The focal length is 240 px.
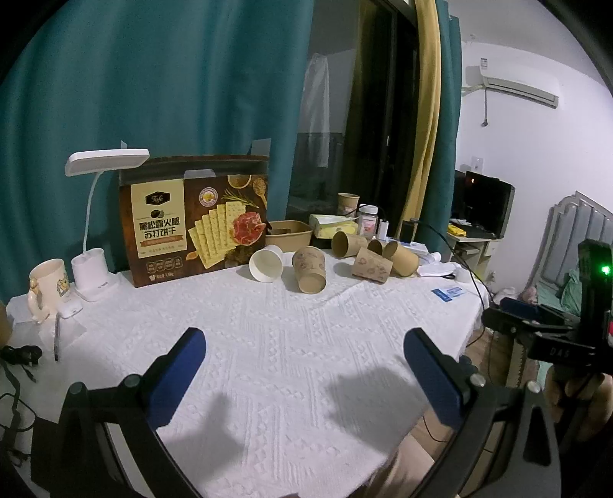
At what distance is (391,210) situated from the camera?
1.211 m

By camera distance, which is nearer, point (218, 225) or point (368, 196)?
point (218, 225)

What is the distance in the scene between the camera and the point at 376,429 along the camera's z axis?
0.212 metres

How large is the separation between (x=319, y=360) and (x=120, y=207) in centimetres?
44.2

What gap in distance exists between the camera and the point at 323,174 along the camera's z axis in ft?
4.713

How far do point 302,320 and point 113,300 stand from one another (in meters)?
0.381

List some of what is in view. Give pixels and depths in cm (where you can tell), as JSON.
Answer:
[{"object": "white-clothed table", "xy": [291, 344], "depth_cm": 33.8}, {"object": "brown paper bowl", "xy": [288, 233]}, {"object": "mug", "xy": [48, 285]}, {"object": "white desk lamp", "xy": [90, 268]}, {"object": "tissue pack", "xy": [333, 226], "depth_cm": 65.6}, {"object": "white cup", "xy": [266, 263], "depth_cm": 49.5}]

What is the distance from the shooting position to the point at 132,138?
0.366m

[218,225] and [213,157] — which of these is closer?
[213,157]

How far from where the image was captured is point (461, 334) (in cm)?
37.0

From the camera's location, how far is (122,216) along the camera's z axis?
0.345m

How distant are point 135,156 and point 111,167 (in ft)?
0.149

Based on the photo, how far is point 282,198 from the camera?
67.7 cm

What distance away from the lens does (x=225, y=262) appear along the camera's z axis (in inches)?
20.80

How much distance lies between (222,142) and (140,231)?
32.2cm

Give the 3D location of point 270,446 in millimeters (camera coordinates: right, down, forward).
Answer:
(-35, 193, 187)

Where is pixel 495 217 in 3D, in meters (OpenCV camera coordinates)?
(1.482, -0.335, 1.345)

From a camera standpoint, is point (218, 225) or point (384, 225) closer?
point (218, 225)
